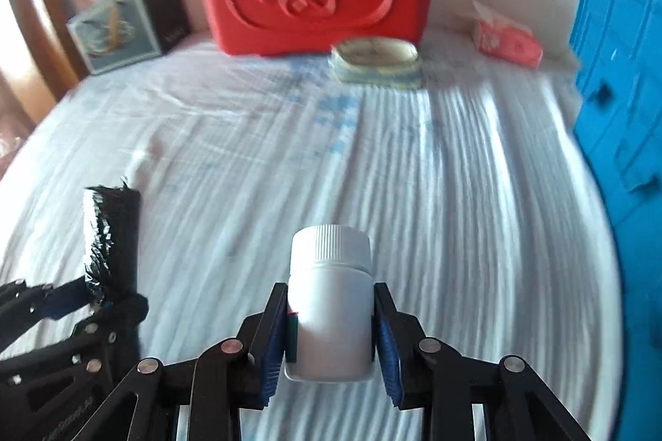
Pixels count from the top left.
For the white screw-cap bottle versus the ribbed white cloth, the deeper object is the ribbed white cloth.
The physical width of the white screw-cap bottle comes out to 3.1 centimeters.
